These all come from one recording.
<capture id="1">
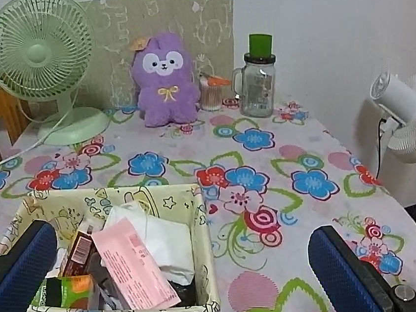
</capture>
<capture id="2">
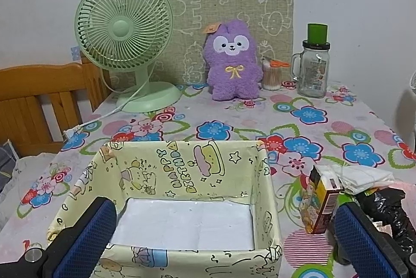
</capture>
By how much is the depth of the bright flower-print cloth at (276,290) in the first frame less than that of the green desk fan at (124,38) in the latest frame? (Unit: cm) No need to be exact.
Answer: 20
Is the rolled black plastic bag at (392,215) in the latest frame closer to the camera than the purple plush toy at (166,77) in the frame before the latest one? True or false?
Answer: True
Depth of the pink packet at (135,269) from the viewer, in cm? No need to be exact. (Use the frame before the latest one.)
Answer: 24
